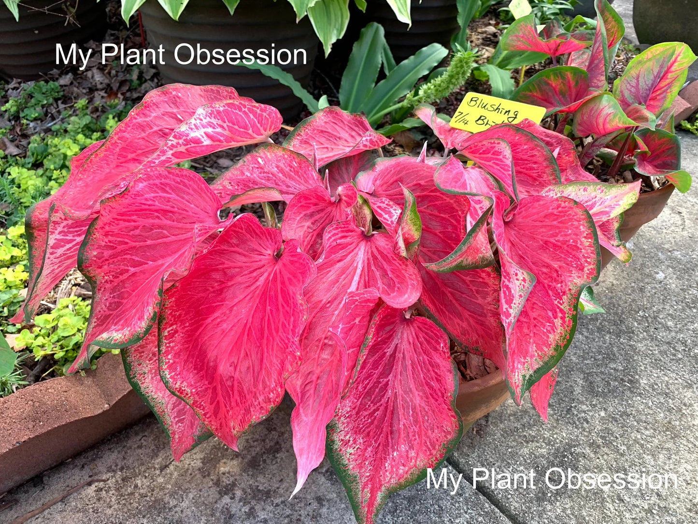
Depth reading at the green and pink variegated leaf seen at (235,327)? [cm] Roughly is fine. Digits only.
Answer: 45
Depth of the yellow plant tag seen at (492,112) from the viewer? [cm] Roughly is fine. Digits only.
Answer: 61
Out of the surface at (536,182) and the surface at (264,357), which is closer in?
Answer: surface at (264,357)
What's the distance to the surface at (651,432) from the camera position? [cm] Roughly is fine. Digits only.
Answer: 68
Please tell me the depth of the surface at (313,223) as seen from the camera. [cm] Roughly is fine. Digits only.
Answer: 50
Report the point-to-point distance between the yellow plant tag seen at (492,112) and the surface at (313,223). [cm] Roughly is fine. Digits only.
Answer: 22
